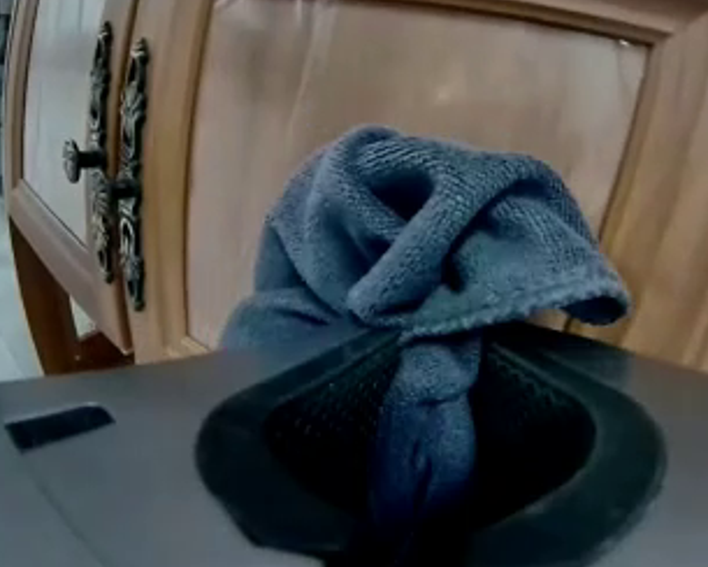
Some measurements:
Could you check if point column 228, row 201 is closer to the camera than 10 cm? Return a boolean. False
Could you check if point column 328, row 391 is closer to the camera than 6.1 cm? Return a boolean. False
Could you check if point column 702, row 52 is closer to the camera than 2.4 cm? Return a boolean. False
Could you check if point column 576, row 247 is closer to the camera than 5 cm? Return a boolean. False
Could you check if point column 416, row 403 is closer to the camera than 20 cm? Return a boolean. True
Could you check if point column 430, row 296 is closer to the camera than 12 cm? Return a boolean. True
